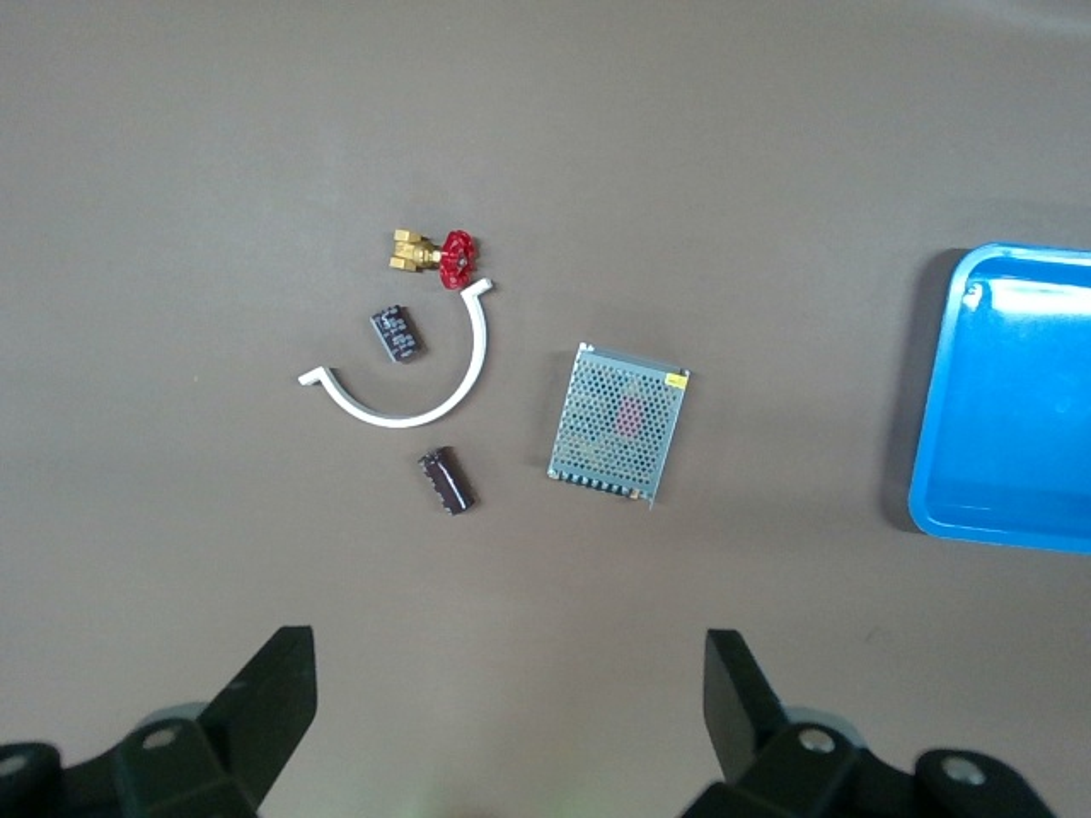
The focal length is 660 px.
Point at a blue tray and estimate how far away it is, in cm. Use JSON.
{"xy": [1001, 472], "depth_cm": 61.5}
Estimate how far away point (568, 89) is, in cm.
58.4
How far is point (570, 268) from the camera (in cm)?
60.7
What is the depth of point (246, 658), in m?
0.677
